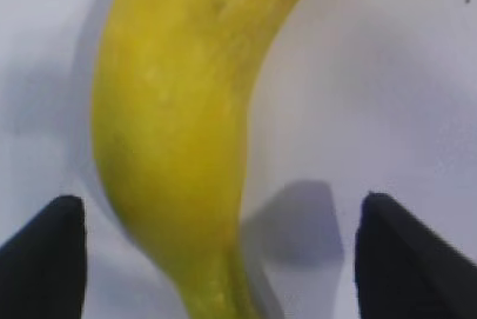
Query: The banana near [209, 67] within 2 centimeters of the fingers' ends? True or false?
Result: false
